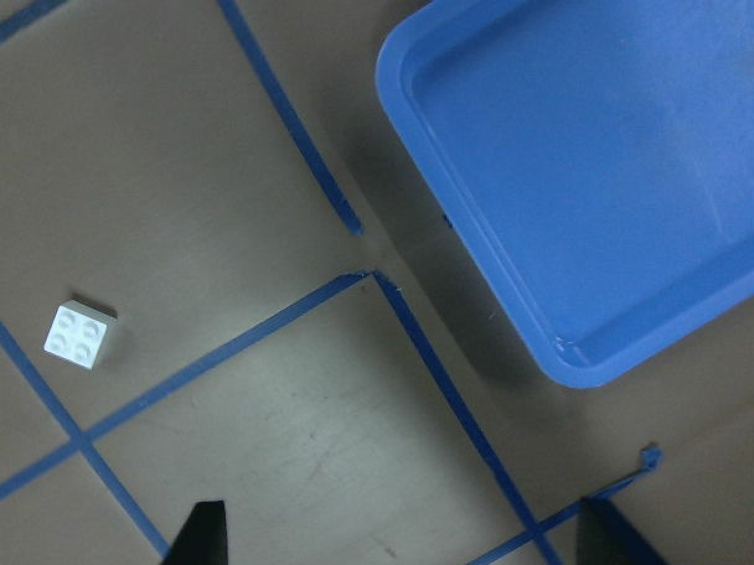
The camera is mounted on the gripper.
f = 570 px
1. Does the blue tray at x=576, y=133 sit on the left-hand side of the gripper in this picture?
No
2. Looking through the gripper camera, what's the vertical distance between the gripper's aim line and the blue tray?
Up: 140 millimeters
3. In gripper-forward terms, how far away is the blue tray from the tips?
About 211 millimeters
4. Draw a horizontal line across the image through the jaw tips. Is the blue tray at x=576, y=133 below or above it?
Above
